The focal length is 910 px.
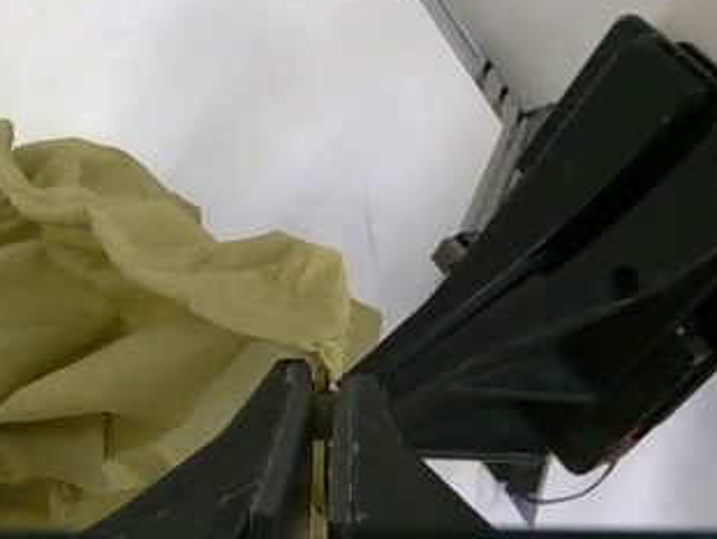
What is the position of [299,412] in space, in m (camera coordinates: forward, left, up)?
(0.122, 0.008, -0.019)

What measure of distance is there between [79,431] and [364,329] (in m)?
0.249

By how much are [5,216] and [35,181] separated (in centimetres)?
2.8

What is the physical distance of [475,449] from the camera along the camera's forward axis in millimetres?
231

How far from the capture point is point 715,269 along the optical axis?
0.205 metres

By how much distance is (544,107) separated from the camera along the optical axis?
2.835 ft

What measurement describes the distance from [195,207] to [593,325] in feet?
0.899

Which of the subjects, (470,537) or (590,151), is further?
(590,151)

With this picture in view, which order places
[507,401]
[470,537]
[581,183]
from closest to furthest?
[470,537], [581,183], [507,401]

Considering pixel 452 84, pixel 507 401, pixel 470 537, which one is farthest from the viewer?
pixel 452 84

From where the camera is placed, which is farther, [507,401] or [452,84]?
[452,84]

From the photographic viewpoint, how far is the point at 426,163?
2.253 feet

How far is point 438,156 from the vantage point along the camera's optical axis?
701 millimetres

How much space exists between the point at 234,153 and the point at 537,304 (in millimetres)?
359

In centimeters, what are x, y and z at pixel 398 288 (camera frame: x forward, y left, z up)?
(62.3, -2.8, -1.3)

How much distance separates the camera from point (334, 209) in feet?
1.934

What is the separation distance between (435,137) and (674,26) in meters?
0.487

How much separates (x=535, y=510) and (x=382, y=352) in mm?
514

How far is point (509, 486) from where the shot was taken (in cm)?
65.4

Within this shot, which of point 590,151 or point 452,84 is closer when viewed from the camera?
point 590,151

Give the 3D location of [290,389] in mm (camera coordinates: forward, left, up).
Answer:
(131, 10, -17)

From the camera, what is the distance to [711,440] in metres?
0.965

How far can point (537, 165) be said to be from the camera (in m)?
0.211
